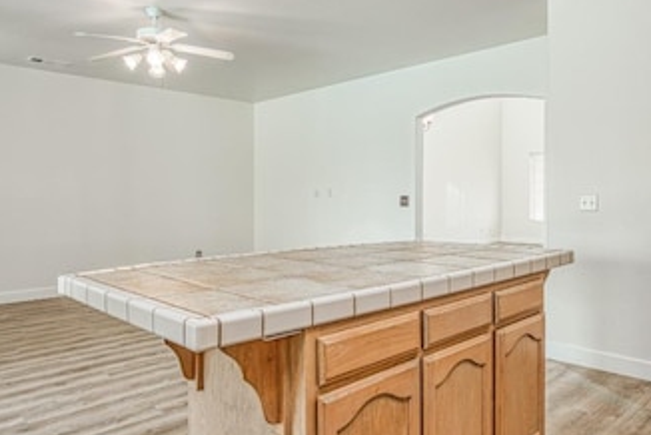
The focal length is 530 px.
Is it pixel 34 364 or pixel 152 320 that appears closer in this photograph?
pixel 152 320

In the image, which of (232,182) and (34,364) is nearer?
(34,364)

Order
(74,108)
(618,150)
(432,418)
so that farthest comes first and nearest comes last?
(74,108) > (618,150) > (432,418)

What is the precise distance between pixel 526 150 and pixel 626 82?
699 centimetres

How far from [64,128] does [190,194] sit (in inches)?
73.7

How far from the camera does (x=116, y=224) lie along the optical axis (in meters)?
6.86

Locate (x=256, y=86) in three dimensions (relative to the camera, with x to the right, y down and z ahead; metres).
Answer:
(-0.92, -1.76, 6.99)

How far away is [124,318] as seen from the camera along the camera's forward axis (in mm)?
1361

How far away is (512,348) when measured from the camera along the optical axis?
7.24 feet

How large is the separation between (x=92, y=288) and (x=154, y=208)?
5.88 metres

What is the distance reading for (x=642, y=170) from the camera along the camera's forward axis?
10.9ft

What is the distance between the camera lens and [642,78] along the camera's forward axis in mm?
3286

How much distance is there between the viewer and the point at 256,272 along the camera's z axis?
1909mm

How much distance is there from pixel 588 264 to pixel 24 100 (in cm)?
594

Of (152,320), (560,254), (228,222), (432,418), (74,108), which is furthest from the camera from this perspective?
(228,222)

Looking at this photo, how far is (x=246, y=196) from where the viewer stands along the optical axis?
824 cm

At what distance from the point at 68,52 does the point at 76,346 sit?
115 inches

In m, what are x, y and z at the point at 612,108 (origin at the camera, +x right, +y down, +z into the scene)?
(1.88, -0.73, 3.43)

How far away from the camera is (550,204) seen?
379 centimetres

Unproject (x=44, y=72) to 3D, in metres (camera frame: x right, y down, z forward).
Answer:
(-3.25, -1.70, 6.09)

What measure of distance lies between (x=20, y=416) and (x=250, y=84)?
481 centimetres

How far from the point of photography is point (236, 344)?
4.19ft

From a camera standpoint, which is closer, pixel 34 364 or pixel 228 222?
pixel 34 364
